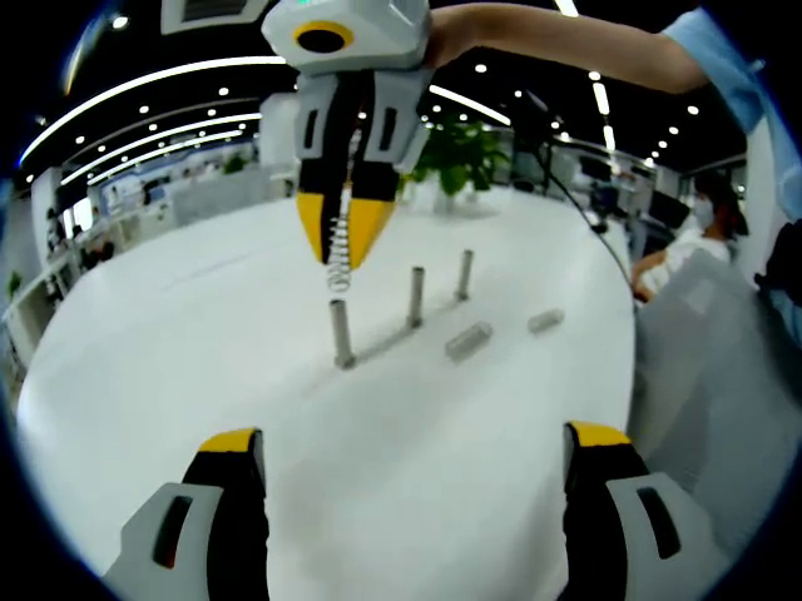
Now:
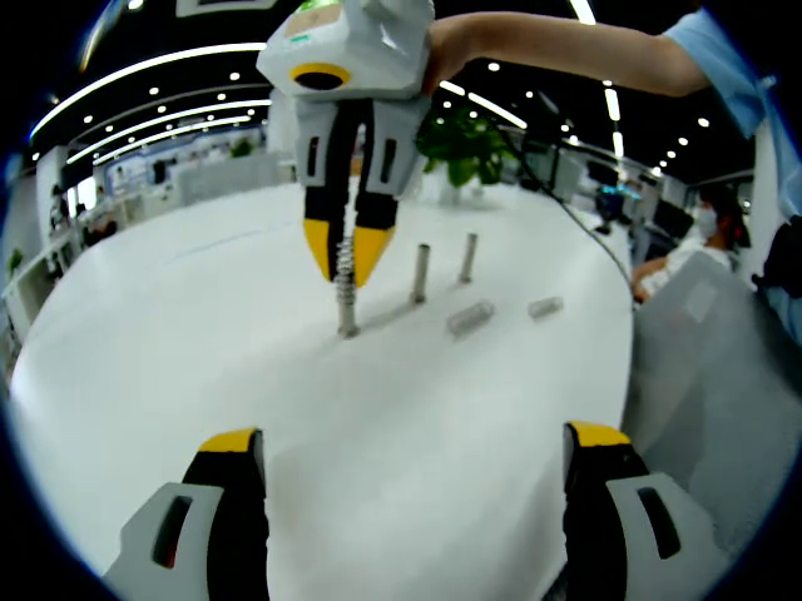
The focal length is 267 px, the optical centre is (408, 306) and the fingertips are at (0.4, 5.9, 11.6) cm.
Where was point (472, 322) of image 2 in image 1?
[471, 344]
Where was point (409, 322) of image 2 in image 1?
[406, 347]
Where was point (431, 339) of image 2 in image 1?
[429, 364]
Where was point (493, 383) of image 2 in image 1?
[493, 408]
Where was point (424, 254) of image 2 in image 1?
[418, 277]
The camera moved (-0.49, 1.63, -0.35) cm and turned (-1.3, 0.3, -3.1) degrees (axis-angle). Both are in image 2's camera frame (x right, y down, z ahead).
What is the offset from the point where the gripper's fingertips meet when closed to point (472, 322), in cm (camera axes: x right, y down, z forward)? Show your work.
Match in image 1: (471, 344)
Lens distortion: small
With the camera's turn undone = (471, 344) rotated by (1.3, -0.3, 3.1) degrees = (467, 341)
Parallax in y = 341 - 322 = 19 px
Pixels from centre = 341 - 306 = 35 px
Depth = (focal length * move down - pixels from centre * move ahead) / parallax = (267 * 1.63 - 35 * (-0.35)) / 19 = (435.21 - (-12.25)) / 19 = 447.46 / 19 = 23.6 cm
Right of the camera ~ 5.8 cm
Down from the camera ~ 1.4 cm
Offset = (right, down, depth) - fingertips = (5.8, 1.4, 23.6) - (0.4, 5.9, 11.6) = (5.4, -4.5, 12.0) cm
Is that point where the fingertips would close? no
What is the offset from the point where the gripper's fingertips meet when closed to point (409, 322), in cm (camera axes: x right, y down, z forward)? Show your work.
Match in image 1: (406, 347)
Lens distortion: small
With the camera's turn undone = (406, 347) rotated by (1.3, -0.3, 3.1) degrees = (403, 341)
Parallax in y = 341 - 322 = 19 px
Pixels from centre = 341 - 306 = 35 px
Depth = (focal length * move down - pixels from centre * move ahead) / parallax = (267 * 1.63 - 35 * (-0.35)) / 19 = (435.21 - (-12.25)) / 19 = 447.46 / 19 = 23.6 cm
Right of the camera = (x - centre x) * depth / focal length = (409 - 408) * 23.6 / 267 = 0.1 cm
Down from the camera = (y - centre y) * depth / focal length = (322 - 306) * 23.6 / 267 = 1.4 cm
Offset = (right, down, depth) - fingertips = (0.1, 1.4, 23.6) - (0.4, 5.9, 11.6) = (-0.3, -4.5, 12.0) cm
Is that point where the fingertips would close? no
